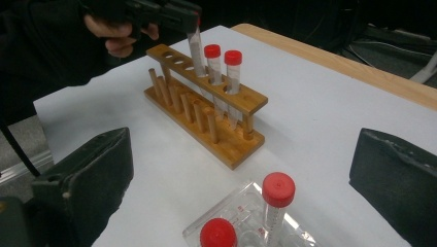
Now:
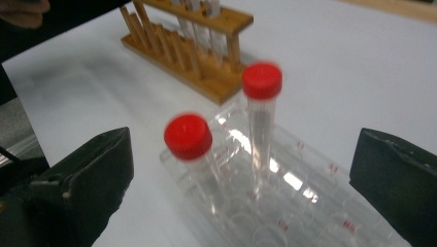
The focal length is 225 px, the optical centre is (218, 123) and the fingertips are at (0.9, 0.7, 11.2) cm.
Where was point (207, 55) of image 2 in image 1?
[222, 117]
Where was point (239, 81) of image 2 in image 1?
[250, 148]
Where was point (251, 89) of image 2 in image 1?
[269, 194]
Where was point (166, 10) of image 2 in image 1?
[190, 80]
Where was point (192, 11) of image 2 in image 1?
[214, 85]
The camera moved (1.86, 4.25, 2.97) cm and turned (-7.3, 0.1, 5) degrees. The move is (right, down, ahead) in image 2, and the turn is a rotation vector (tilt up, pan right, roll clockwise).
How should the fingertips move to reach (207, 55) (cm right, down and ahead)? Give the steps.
Same point in image 1: (222, 117)
Lens distortion: small
Without the rotation = (222, 117) rotated by (7.3, -0.1, -5) degrees = (220, 88)
Parallax in y = 88 - 55 = 33 px
Pixels from centre = 88 - 123 = -35 px
Depth = (focal length × move down - pixels from centre × move ahead) / parallax = (225 × 4.25 - (-35) × 2.97) / 33 = (956.25 - (-103.95)) / 33 = 1060.2 / 33 = 32.1 cm
Right of the camera = (x - centre x) × depth / focal length = (207 - 218) × 32.1 / 225 = -1.6 cm
Down from the camera = (y - centre y) × depth / focal length = (55 - 123) × 32.1 / 225 = -9.7 cm
Offset = (right, down, depth) - fingertips = (-1.6, -9.7, 32.1) - (0.9, 0.7, 11.2) = (-2.5, -10.4, 20.9) cm
Would closing now pinch that exact spot? no
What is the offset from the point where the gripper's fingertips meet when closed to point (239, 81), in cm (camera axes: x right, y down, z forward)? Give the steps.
Same point in image 1: (250, 148)
Lens distortion: small
Without the rotation = (250, 148) rotated by (7.3, -0.1, -5) degrees = (250, 116)
Parallax in y = 116 - 81 = 35 px
Pixels from centre = 116 - 123 = -7 px
Depth = (focal length × move down - pixels from centre × move ahead) / parallax = (225 × 4.25 - (-7) × 2.97) / 35 = (956.25 - (-20.79)) / 35 = 977.04 / 35 = 27.9 cm
Right of the camera = (x - centre x) × depth / focal length = (239 - 218) × 27.9 / 225 = 2.6 cm
Down from the camera = (y - centre y) × depth / focal length = (81 - 123) × 27.9 / 225 = -5.2 cm
Offset = (right, down, depth) - fingertips = (2.6, -5.2, 27.9) - (0.9, 0.7, 11.2) = (1.7, -5.9, 16.7) cm
Would closing now pinch that exact spot? no
